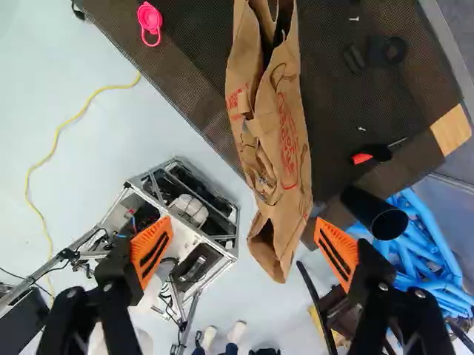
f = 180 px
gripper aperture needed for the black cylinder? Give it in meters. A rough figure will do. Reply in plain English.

The span of the black cylinder from edge to edge is 0.08 m.

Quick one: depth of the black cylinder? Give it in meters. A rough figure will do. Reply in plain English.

The camera is separated from the black cylinder by 0.46 m.

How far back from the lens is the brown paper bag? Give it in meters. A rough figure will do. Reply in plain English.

The distance from the camera to the brown paper bag is 0.20 m.

